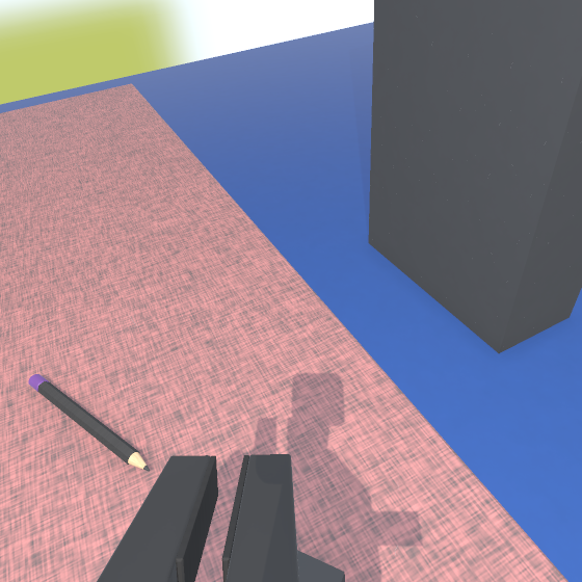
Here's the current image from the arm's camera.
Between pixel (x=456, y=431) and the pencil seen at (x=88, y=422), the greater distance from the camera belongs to pixel (x=456, y=431).
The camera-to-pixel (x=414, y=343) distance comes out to 1.54 m.
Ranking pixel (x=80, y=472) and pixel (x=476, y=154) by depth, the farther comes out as pixel (x=476, y=154).
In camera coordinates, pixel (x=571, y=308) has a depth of 1.52 m.
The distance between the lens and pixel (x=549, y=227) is 1.19 m.
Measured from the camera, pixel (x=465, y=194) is 1.35 m away.
